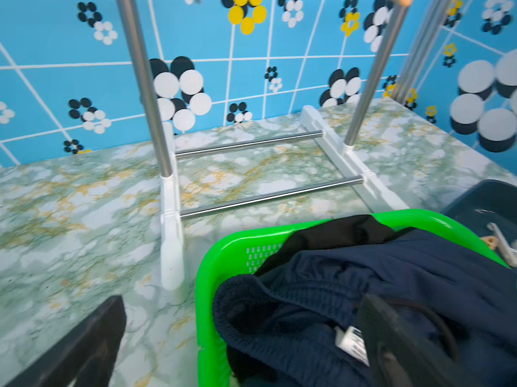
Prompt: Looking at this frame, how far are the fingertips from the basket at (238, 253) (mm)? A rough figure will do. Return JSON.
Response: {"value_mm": 232}

